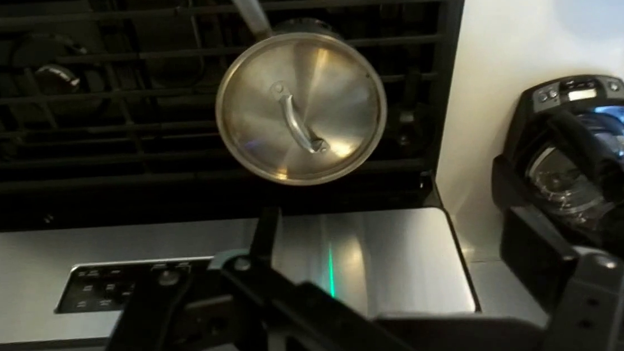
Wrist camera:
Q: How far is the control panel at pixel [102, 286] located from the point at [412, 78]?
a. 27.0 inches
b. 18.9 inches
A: b
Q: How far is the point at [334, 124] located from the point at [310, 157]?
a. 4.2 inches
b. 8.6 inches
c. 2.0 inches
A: c
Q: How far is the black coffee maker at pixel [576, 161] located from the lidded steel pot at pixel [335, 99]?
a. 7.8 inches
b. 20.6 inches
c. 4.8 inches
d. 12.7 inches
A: d
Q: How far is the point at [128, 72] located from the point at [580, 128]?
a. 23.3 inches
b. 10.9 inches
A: a
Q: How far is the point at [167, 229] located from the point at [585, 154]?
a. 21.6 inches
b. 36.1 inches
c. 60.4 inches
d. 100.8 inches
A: a
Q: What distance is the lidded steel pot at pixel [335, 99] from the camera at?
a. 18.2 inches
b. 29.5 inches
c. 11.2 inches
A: a
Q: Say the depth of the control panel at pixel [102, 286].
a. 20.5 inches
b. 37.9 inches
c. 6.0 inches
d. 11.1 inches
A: a
